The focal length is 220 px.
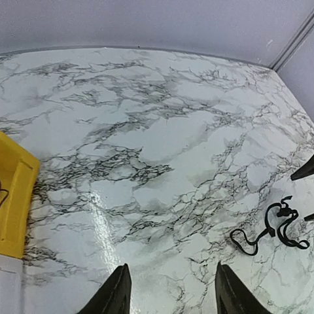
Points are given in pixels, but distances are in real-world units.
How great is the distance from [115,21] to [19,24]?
0.694 feet

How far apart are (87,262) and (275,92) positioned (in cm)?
65.3

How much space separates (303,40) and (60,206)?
34.25 inches

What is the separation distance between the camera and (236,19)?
1.644 feet

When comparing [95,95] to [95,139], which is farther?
[95,95]

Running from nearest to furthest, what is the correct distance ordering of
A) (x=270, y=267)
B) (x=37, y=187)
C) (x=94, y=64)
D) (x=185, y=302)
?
(x=185, y=302), (x=37, y=187), (x=270, y=267), (x=94, y=64)

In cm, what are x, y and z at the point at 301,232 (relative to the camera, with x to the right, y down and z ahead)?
(27.2, 14.3, 33.9)

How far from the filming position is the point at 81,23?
0.401 metres

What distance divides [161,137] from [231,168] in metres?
0.134

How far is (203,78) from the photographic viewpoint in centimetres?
49.1

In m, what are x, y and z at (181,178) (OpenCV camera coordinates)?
(0.037, 0.033, 0.328)

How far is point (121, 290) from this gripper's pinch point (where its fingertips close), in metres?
0.026

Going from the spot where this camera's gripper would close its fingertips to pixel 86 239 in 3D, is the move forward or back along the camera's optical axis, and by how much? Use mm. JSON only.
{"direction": "forward", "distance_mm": 152}

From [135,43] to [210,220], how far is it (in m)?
0.442

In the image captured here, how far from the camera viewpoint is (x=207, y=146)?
37.9 cm

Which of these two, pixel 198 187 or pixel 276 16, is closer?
pixel 198 187

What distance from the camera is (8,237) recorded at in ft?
0.587

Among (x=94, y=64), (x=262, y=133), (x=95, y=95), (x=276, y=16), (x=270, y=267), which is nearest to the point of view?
(x=270, y=267)

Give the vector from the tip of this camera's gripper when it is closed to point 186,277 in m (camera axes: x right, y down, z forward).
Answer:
(0.029, 0.098, 0.159)

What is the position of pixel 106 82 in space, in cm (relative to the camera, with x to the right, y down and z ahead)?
(-9.4, -13.8, 39.1)

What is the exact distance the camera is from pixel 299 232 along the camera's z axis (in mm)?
338

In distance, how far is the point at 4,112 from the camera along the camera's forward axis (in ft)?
0.971

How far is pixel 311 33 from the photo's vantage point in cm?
56.0

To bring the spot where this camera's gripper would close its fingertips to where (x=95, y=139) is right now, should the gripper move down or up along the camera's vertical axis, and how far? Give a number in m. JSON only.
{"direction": "up", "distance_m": 0.082}

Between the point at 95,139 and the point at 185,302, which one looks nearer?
the point at 185,302

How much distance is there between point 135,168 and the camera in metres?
0.314

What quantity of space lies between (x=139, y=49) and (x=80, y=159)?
324 millimetres
